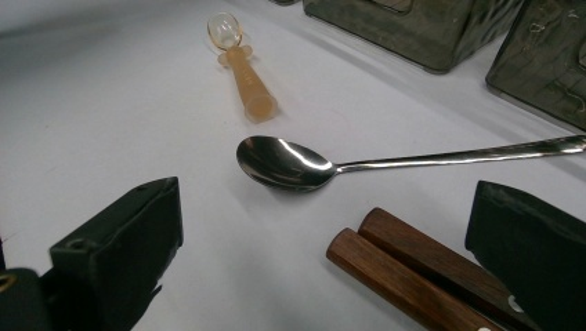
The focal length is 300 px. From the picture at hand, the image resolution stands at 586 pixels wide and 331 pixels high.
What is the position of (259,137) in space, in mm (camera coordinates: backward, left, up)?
(-155, 17, 15)

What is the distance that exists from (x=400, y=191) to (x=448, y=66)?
106mm

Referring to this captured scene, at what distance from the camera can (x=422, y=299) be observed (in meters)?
0.11

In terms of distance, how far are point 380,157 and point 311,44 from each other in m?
0.13

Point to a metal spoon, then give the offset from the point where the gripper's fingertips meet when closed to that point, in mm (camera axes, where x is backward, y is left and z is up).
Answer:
(290, 162), offset (-39, 10, 8)

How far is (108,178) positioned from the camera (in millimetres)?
173

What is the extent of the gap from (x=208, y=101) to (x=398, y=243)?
155 millimetres

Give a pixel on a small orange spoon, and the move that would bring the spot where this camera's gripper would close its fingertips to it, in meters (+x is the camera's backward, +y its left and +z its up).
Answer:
(246,73), offset (-0.090, 0.040, 0.068)

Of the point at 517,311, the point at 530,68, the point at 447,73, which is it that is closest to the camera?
the point at 517,311

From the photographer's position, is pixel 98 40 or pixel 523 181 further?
pixel 98 40

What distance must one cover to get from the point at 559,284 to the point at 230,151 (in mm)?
151

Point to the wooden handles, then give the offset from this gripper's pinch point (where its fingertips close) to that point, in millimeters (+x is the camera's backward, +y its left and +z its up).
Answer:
[407, 269], offset (-3, -35, -34)

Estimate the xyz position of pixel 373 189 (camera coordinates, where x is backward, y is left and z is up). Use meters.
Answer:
(-0.151, -0.041, -0.012)

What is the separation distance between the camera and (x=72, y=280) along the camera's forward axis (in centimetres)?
5.1

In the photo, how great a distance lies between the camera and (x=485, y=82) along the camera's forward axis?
191mm

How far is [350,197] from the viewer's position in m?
0.15

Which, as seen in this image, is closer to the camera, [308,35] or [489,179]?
[489,179]

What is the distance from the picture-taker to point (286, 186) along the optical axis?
145mm

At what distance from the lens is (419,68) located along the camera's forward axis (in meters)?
0.21

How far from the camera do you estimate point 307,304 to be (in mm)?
120
